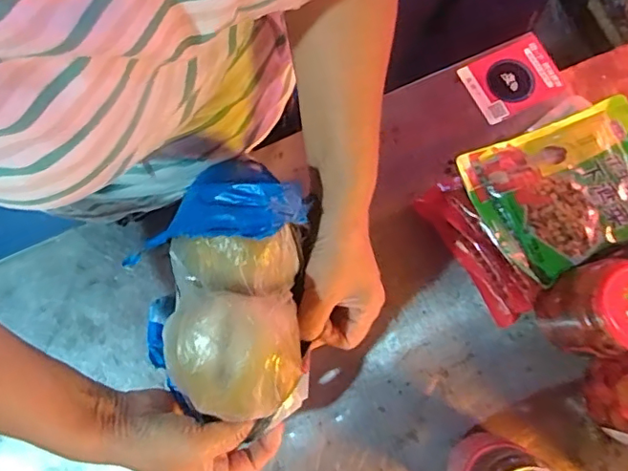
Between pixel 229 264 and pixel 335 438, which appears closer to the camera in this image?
pixel 229 264

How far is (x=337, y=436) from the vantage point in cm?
54.5

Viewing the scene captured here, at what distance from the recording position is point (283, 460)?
0.533 meters

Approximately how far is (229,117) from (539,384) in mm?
404

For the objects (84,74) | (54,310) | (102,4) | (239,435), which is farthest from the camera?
(54,310)

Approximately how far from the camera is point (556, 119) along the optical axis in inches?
23.47

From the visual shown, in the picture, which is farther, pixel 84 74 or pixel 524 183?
pixel 524 183

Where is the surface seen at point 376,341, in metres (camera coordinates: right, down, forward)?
(0.060, 0.105, 0.567)

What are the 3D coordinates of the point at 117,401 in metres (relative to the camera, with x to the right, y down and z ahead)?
(-0.150, 0.124, 0.407)

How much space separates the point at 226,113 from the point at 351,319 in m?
0.188

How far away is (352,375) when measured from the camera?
1.838 ft

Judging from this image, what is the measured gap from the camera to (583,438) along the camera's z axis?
57.4 cm

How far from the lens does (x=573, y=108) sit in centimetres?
60.3

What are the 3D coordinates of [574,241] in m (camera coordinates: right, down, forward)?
(0.240, 0.003, 0.532)

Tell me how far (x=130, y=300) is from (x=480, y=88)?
0.448 meters

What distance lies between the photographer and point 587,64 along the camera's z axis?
0.674 m

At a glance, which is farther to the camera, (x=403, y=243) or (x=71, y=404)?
(x=403, y=243)

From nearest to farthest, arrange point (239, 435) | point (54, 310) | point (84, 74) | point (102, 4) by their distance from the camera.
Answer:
point (102, 4)
point (84, 74)
point (239, 435)
point (54, 310)

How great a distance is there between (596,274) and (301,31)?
327 mm

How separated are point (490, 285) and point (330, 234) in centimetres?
23.3

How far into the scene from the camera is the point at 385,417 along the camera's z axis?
0.553 meters

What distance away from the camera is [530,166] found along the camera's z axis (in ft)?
1.814

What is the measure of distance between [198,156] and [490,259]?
12.21 inches
